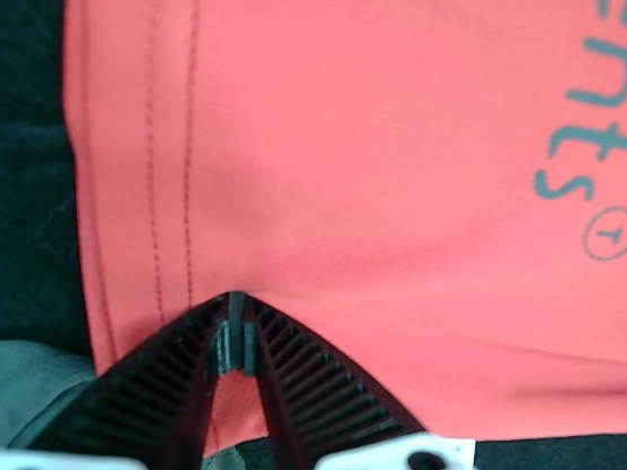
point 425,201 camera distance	12.9 centimetres
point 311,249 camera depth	12.5 centimetres
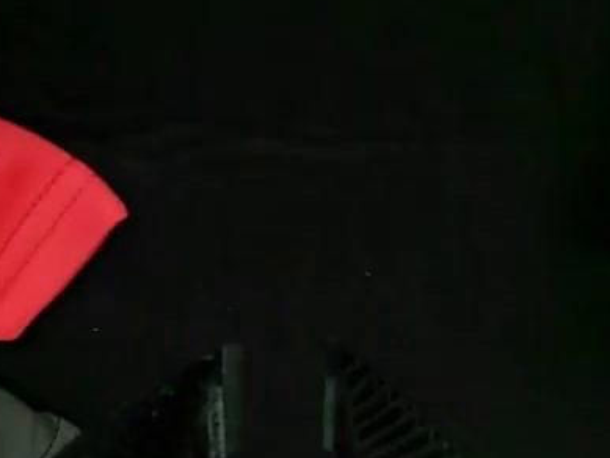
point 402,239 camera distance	20.7 centimetres
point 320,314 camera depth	21.3 centimetres
